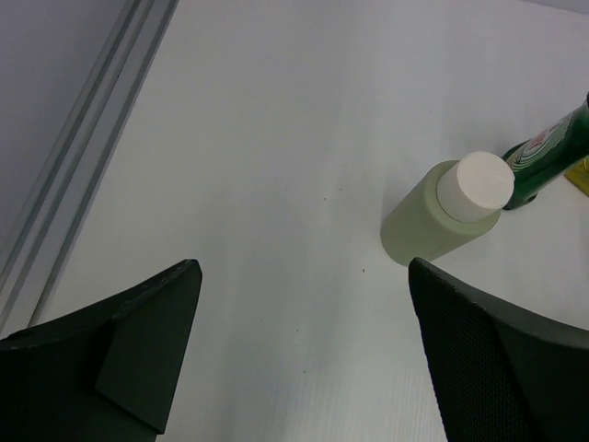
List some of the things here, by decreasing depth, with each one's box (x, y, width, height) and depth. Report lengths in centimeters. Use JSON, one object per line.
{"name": "green glass bottle", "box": [503, 94, 86, 116], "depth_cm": 35.4}
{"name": "light green bottle", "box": [381, 152, 133, 113], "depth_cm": 27.0}

